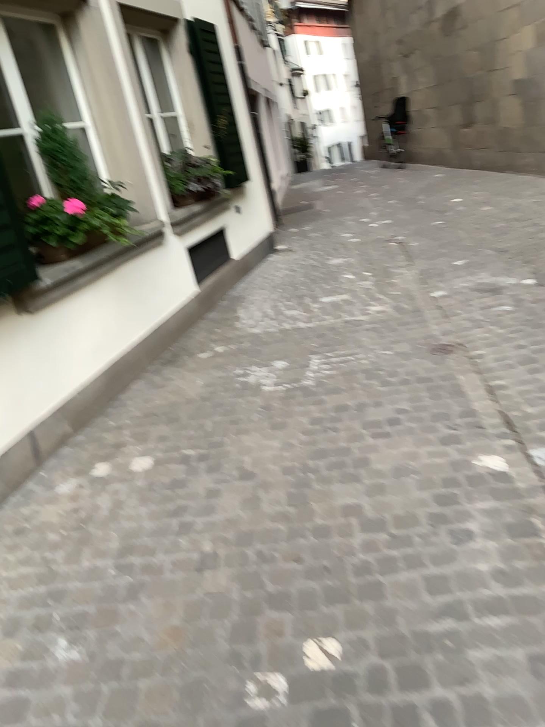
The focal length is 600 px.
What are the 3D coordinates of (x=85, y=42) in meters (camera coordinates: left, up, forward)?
(1.29, 2.18, 4.12)

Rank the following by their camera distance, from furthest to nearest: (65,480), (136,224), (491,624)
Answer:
(136,224), (65,480), (491,624)

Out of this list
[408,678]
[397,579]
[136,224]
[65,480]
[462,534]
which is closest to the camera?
[408,678]

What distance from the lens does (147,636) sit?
1894 mm

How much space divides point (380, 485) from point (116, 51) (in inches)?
138

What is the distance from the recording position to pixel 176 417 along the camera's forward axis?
336 centimetres

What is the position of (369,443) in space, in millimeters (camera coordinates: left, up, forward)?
(-438, -374, 2766)

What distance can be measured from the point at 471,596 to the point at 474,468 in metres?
0.70

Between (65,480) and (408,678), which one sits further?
(65,480)

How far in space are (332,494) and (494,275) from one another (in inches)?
119

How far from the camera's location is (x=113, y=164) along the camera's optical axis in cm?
440

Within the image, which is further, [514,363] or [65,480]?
[514,363]

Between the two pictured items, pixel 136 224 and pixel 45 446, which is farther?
pixel 136 224

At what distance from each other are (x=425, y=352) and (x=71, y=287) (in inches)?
84.0

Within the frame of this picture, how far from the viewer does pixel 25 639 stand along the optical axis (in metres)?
1.98

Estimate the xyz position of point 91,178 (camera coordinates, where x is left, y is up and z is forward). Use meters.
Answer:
(1.11, 1.11, 3.66)

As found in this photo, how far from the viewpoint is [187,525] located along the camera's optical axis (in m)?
2.40

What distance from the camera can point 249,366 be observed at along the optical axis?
3.89 metres

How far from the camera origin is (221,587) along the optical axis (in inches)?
80.3

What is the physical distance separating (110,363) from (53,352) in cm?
53

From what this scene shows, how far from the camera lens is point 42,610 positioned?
2.09m

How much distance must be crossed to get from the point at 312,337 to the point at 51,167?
77.9 inches

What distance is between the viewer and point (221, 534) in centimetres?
232
